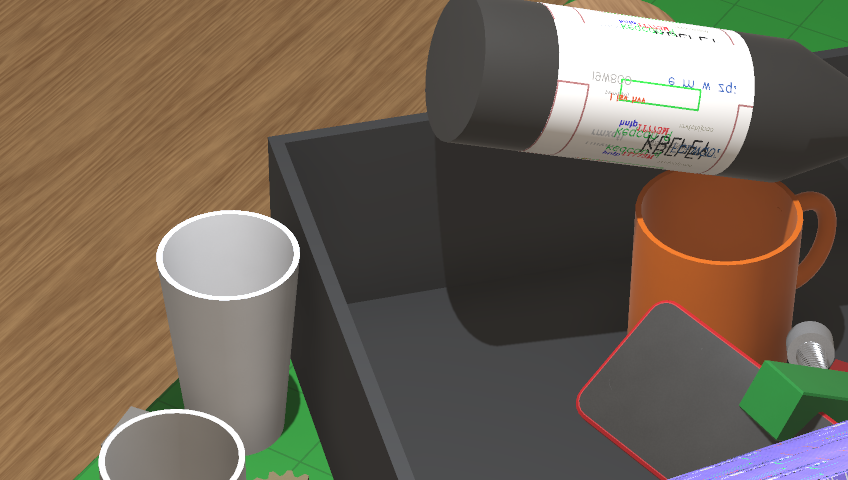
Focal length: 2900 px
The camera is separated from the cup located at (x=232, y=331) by 1.44 m.
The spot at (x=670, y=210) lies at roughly 1.56 m from the camera.
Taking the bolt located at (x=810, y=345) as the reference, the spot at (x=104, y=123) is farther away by 1.73 m.
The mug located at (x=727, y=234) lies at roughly 1.58 m from the camera.
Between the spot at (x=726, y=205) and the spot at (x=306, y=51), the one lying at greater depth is the spot at (x=306, y=51).
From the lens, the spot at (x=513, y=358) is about 1.56 m away.
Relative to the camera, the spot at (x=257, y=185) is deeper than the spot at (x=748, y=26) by 1.34 m.
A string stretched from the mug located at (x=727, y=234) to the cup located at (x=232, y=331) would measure 0.30 m.
